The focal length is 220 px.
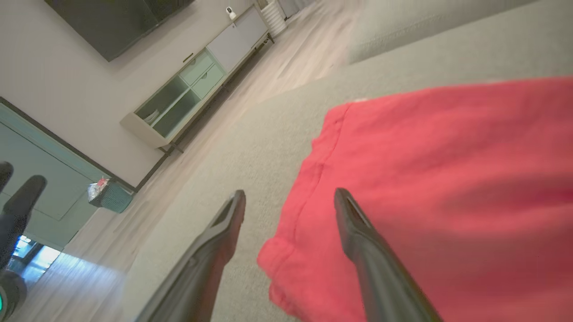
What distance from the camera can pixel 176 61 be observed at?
2291mm

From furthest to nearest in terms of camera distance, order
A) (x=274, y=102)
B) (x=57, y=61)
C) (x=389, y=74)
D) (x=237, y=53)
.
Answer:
(x=237, y=53)
(x=57, y=61)
(x=274, y=102)
(x=389, y=74)

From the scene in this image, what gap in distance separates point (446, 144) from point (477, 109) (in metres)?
0.021

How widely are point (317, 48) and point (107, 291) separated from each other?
2.133 meters

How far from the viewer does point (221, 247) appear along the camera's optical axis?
0.079m

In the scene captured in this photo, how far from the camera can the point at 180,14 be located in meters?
2.321

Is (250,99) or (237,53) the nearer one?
(250,99)

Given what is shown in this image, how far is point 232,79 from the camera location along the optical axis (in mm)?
2864

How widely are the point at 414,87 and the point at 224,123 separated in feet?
5.893

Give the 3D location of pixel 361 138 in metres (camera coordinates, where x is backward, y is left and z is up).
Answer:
(-0.134, -0.045, 0.024)

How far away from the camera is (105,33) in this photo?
5.804ft

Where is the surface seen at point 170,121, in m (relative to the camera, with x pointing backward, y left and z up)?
(-1.997, 1.059, 0.519)

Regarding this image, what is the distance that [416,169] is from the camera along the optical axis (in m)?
0.105

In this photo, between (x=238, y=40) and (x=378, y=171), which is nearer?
(x=378, y=171)

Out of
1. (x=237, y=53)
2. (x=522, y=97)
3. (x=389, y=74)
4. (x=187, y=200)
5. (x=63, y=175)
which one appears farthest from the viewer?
(x=237, y=53)

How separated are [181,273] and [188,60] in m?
2.442

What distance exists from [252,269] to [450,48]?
29.7 cm

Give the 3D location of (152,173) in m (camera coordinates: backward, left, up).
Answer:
(-2.115, 1.296, 0.048)

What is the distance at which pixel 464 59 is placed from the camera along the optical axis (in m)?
0.197

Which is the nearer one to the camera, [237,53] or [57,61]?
[57,61]

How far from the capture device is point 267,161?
0.287 meters

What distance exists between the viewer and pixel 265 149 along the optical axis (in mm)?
315

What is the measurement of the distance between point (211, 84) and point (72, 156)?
1.379 meters
